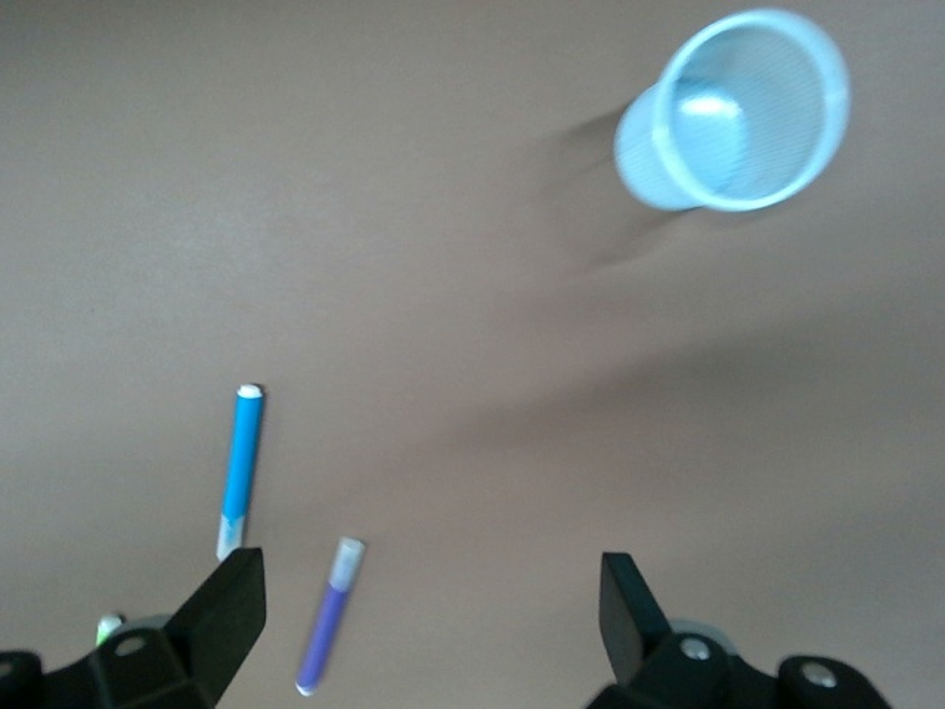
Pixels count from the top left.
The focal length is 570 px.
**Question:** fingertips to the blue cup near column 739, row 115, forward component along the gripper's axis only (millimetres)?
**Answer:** Approximately 215 millimetres.

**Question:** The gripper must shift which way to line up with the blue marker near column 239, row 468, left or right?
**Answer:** Left, as far as I can tell.

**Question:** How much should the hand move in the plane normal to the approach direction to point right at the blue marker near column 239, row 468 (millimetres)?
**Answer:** Go 154 millimetres to the left and 47 millimetres down.

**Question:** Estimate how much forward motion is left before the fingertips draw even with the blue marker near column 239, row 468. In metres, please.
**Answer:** 0.236 metres ahead.

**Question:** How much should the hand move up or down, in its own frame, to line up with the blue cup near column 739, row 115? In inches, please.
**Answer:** The up/down offset of the blue cup near column 739, row 115 from the tool axis, in the tool frame, is 7.4 inches up.

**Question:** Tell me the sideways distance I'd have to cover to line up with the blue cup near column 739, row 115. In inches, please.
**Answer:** About 7.0 inches to the right.

